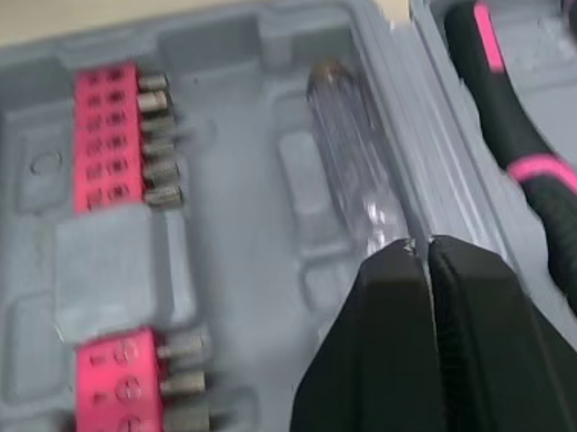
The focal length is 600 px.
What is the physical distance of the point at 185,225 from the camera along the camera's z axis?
0.147m

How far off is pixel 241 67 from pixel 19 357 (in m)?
0.097

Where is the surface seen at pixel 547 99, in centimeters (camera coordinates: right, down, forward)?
(7.2, -3.2, 15.9)

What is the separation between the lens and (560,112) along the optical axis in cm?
15.6

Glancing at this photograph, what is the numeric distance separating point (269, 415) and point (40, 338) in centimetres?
5.8

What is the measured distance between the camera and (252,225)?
5.98 inches

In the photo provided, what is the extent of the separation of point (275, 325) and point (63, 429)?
4.7 centimetres

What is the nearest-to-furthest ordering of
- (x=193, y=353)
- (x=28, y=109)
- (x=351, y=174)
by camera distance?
(x=193, y=353) < (x=351, y=174) < (x=28, y=109)

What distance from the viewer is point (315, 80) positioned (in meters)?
0.167

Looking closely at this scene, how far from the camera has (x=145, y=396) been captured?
12.3cm

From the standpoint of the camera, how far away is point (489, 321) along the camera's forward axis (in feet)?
0.227

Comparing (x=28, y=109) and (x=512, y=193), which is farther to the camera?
(x=28, y=109)

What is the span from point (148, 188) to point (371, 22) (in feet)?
0.246

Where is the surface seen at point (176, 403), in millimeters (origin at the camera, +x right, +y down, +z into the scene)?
(-23, 39, 128)

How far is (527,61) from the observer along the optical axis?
0.546ft

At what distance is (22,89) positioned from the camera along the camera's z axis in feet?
0.580

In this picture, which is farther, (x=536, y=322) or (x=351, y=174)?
(x=351, y=174)

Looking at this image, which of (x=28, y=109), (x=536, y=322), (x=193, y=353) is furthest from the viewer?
(x=28, y=109)

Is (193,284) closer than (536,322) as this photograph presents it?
No

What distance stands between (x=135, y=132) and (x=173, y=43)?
0.032 metres

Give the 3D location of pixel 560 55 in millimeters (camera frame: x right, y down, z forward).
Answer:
(80, -47, 167)

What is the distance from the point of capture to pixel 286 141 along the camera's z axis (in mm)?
164

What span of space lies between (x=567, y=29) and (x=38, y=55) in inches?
6.00
